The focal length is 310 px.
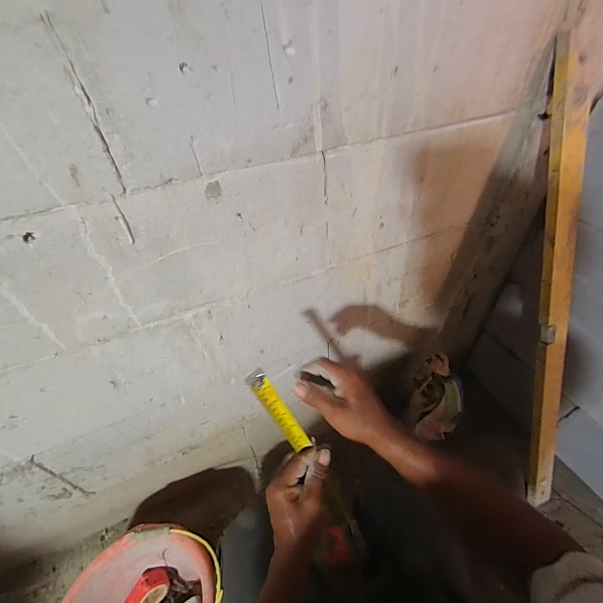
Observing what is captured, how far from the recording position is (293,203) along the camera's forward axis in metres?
0.452

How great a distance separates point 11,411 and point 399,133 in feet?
2.399

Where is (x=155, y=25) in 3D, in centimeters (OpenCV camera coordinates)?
(-13.4, -25.5, 28.3)

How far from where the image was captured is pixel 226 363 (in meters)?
0.604

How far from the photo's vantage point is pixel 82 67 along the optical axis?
0.281m

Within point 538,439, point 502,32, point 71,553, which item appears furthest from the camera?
point 71,553

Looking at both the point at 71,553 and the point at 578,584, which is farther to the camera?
the point at 71,553

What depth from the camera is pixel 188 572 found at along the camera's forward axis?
2.426 feet

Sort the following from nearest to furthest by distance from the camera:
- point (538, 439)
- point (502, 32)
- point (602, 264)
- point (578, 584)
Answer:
point (578, 584), point (502, 32), point (602, 264), point (538, 439)

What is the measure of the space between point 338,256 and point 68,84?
407 mm

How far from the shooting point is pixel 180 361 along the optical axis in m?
0.547

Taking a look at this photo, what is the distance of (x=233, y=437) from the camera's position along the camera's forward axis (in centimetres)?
78.8

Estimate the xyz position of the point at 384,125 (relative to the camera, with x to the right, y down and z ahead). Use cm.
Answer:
(11.6, -24.7, 43.1)

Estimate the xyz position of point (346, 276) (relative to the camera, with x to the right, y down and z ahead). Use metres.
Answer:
(0.087, -0.048, 0.588)

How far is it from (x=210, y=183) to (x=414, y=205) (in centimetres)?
35.5

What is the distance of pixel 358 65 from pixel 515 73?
0.280m

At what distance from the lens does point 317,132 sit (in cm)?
40.0

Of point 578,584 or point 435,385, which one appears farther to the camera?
point 435,385

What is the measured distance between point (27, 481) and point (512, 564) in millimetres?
817

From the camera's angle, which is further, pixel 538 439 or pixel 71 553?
pixel 71 553

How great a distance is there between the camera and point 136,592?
653 mm

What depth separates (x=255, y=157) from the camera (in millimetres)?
389

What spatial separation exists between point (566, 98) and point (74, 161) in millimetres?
672
